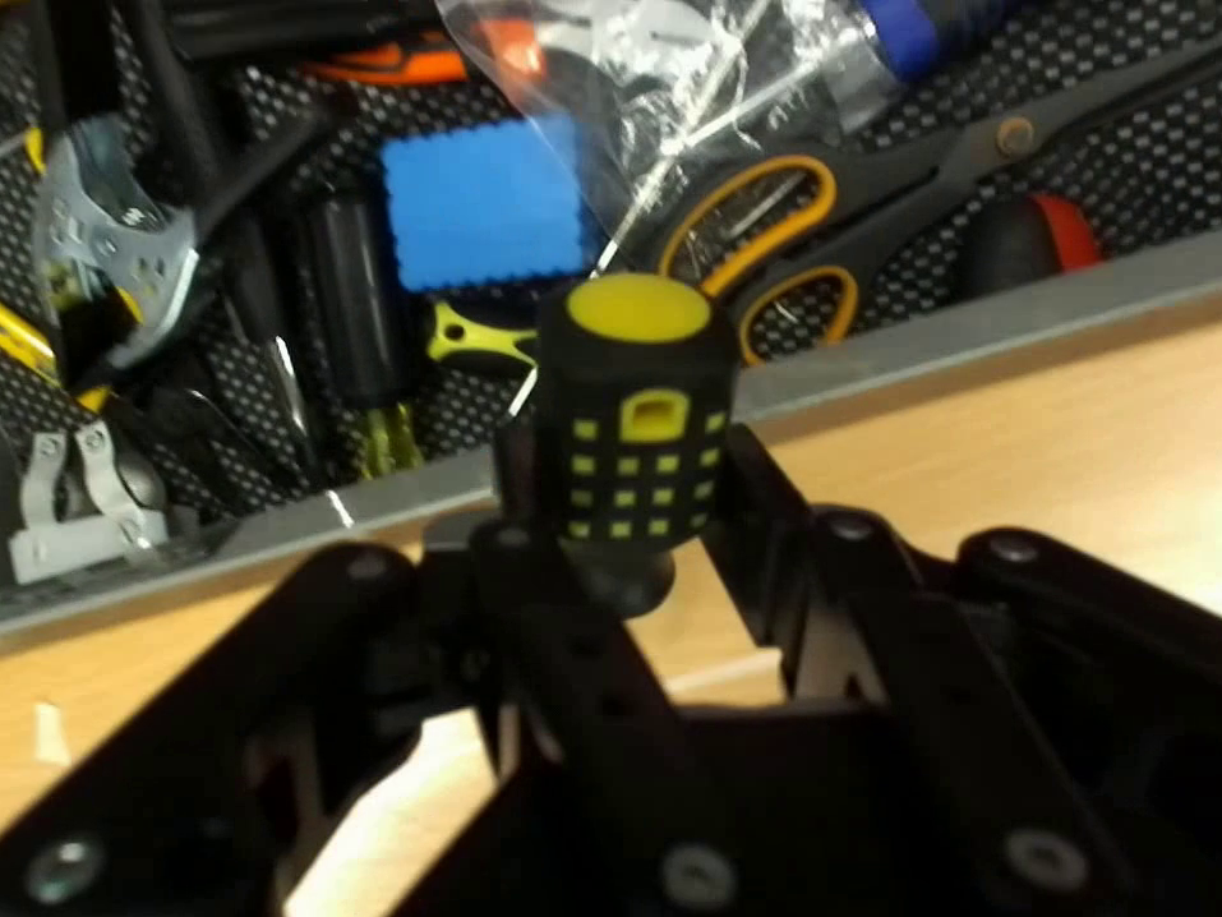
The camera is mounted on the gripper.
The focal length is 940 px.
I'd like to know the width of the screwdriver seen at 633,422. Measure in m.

0.029 m

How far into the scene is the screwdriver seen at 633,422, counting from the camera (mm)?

142 mm

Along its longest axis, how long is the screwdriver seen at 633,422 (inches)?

1.8 in

